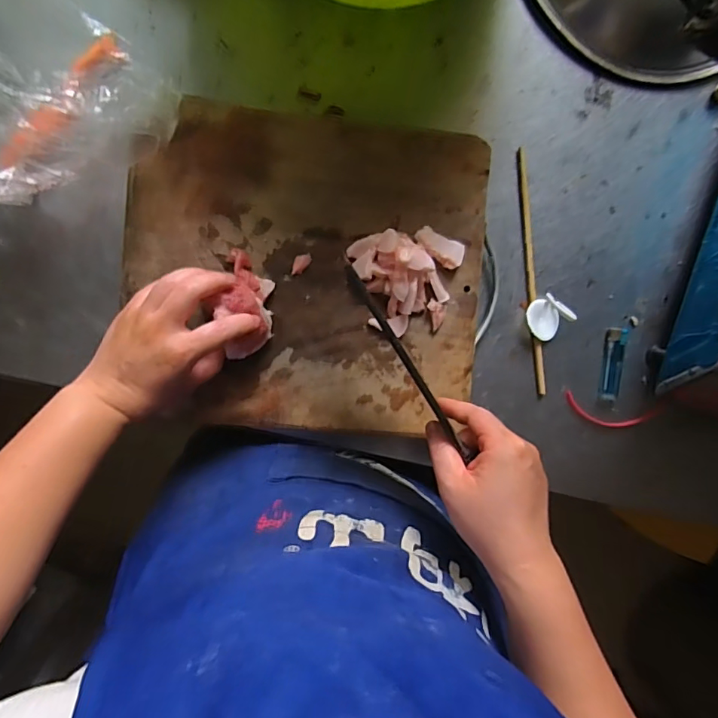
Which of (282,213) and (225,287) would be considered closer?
(225,287)

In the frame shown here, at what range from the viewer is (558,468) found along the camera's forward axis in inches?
22.41

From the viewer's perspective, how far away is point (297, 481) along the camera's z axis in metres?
0.42

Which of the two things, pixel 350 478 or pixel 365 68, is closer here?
pixel 350 478

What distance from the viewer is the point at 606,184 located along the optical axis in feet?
1.79

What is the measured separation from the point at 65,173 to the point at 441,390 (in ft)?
1.35

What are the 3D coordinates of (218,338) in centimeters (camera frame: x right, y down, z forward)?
(-11.6, -1.7, 40.4)

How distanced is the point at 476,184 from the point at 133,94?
324mm

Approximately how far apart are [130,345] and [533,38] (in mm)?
510

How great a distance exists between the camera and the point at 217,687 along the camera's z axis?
0.17 meters

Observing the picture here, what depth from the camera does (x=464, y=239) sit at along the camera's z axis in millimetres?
502

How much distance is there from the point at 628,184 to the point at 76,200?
58.2 cm

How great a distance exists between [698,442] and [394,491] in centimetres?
37.1

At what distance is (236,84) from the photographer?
499mm

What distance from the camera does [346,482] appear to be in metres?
0.43

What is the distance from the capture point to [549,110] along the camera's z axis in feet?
1.74

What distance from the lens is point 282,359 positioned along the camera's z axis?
49.3 cm

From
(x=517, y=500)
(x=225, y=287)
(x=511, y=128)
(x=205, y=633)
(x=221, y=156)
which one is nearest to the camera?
(x=205, y=633)

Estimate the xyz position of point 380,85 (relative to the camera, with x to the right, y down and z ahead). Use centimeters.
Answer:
(2.2, -28.5, 51.2)

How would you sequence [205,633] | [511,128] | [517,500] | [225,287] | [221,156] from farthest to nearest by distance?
1. [511,128]
2. [221,156]
3. [225,287]
4. [517,500]
5. [205,633]

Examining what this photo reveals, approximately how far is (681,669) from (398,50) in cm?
165.4

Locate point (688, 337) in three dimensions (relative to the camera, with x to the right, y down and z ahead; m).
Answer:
(0.344, -0.022, 0.513)

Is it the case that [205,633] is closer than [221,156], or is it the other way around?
[205,633]
